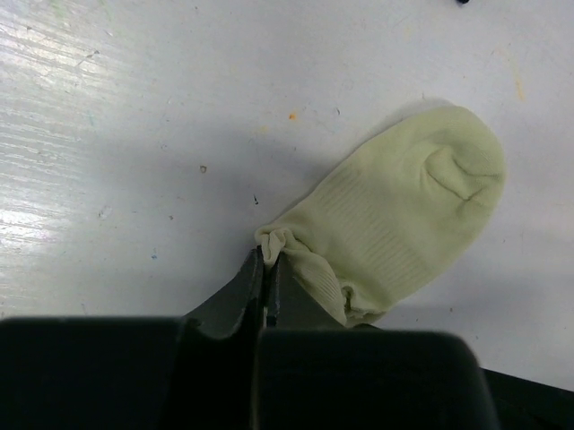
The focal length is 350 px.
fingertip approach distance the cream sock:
28 mm
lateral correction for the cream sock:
right
